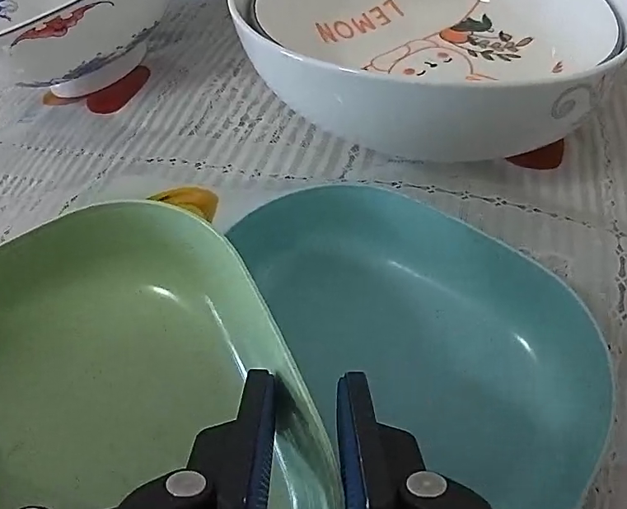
Not the pixel distance, the real one: how far is the teal plate located at (428, 315) from the green square plate located at (65, 357)?
1: 4.8 inches
2: 2.5 inches
3: 9.3 inches
4: 1.3 inches
1
Find the real distance, not the image one, between the surface at (240, 11) and the surface at (269, 52).
1: 1.9 inches
2: 4.0 inches
1
In terms of distance from the camera, does the green square plate located at (65, 357) exceed the surface at (358, 3)?
1: Yes
2: No
2
